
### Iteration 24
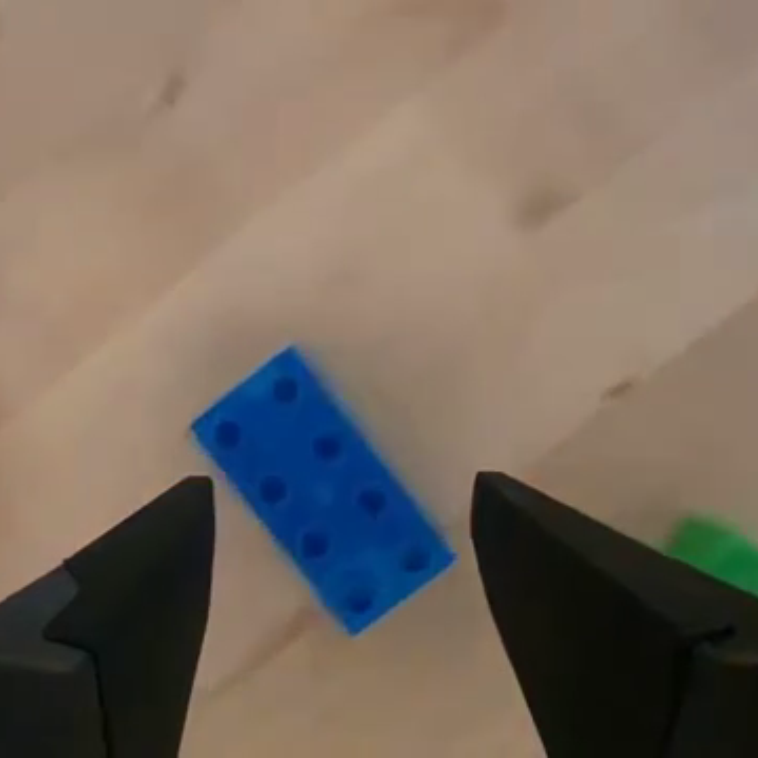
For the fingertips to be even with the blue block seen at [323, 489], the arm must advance 3.9 centimeters.

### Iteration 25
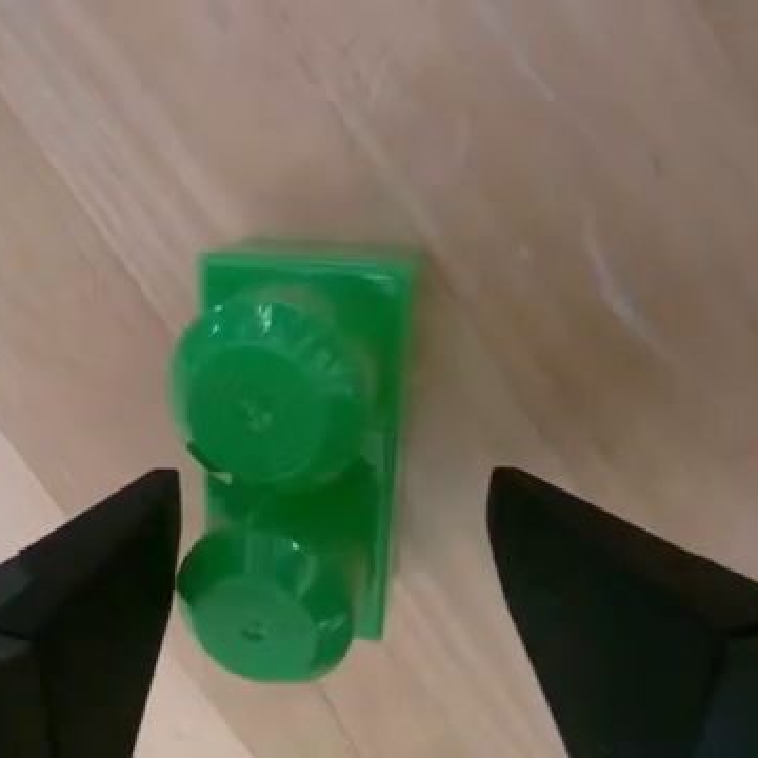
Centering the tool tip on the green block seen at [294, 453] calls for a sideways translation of 0.8 centimeters to the left.

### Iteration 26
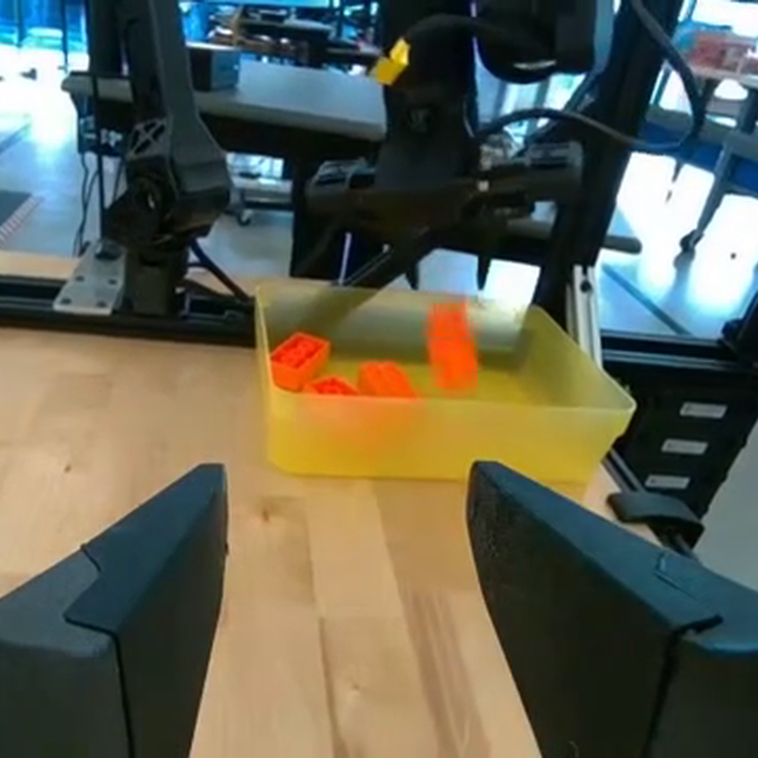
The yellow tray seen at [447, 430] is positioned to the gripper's right.
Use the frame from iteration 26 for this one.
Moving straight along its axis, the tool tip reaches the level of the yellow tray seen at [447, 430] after 31.2 centimeters.
